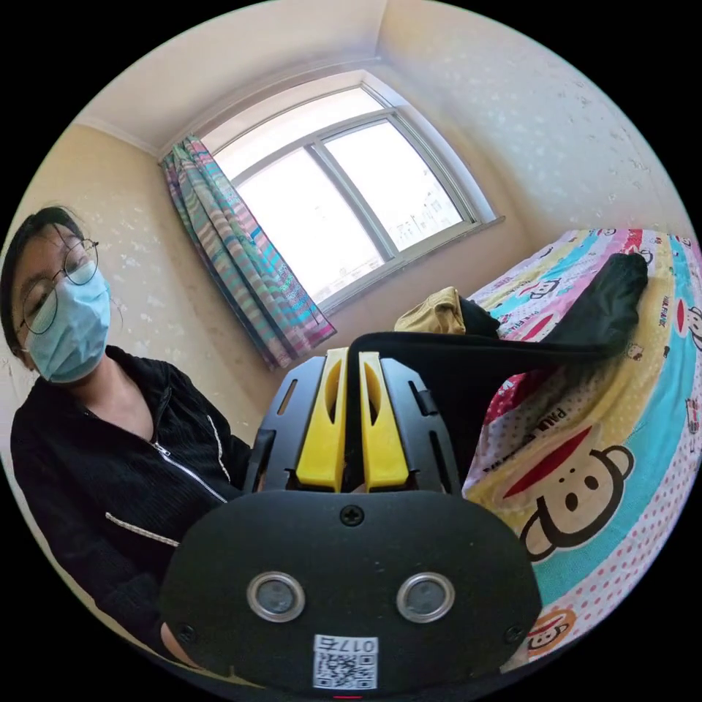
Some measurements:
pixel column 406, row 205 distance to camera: 4.6ft
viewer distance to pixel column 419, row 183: 4.3ft
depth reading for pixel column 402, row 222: 4.7ft
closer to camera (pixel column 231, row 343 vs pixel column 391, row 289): pixel column 231, row 343
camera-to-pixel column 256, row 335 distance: 4.1ft
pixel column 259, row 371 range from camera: 4.4ft
